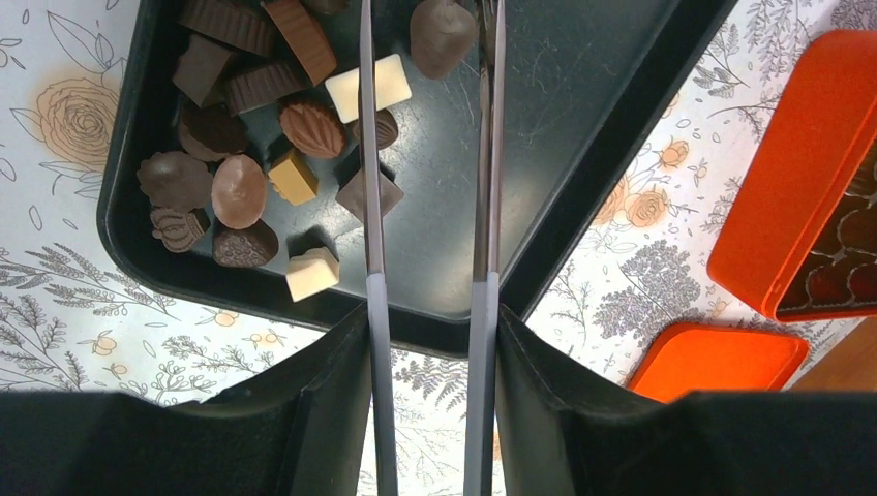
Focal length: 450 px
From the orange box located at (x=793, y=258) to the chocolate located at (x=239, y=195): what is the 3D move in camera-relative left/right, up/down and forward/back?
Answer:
Left 32.4 centimetres, up 3.1 centimetres, back 6.8 centimetres.
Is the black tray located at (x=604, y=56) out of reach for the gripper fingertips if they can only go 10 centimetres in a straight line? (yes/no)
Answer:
Yes.
